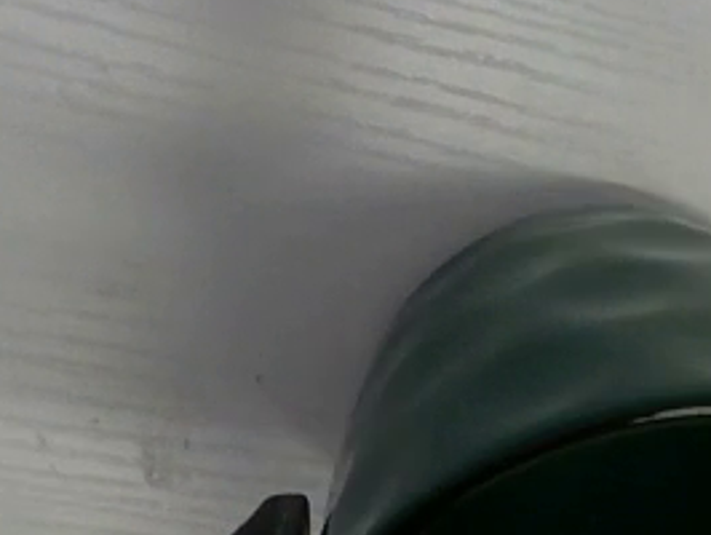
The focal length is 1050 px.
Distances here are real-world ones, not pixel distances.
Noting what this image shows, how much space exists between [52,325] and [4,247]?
0.015 metres

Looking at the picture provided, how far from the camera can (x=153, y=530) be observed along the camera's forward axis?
0.185 metres

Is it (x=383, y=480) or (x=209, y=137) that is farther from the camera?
(x=209, y=137)

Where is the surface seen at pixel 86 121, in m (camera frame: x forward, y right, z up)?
(0.167, -0.042, 0.022)

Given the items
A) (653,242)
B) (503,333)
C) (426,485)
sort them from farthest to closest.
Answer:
(653,242) → (503,333) → (426,485)

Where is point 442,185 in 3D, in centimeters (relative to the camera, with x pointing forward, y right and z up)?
(17.5, 1.4, 1.3)

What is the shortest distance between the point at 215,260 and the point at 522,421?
7.7 cm

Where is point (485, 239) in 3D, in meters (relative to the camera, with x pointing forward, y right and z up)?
(0.176, 0.022, 0.004)

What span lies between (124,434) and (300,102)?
64mm

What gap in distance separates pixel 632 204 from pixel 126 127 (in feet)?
0.275

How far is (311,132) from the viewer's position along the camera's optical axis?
0.171 m

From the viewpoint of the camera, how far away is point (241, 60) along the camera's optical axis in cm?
16.7

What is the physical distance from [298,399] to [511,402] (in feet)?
0.232

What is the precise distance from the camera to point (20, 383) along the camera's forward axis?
6.94 inches

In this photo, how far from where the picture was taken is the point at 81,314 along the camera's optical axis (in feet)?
0.573

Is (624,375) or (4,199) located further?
(4,199)

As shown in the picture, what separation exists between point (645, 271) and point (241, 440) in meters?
0.076

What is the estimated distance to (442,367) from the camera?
5.42 inches

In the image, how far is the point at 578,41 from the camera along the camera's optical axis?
0.172 meters

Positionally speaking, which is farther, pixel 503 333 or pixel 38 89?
pixel 38 89

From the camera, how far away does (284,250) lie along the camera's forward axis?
0.175 meters

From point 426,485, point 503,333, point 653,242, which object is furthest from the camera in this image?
point 653,242

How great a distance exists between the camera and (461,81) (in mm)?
171
